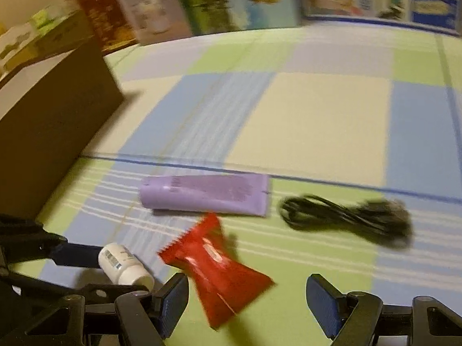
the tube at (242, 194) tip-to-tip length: 0.110 meters
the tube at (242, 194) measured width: 0.031 meters
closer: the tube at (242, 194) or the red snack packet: the red snack packet
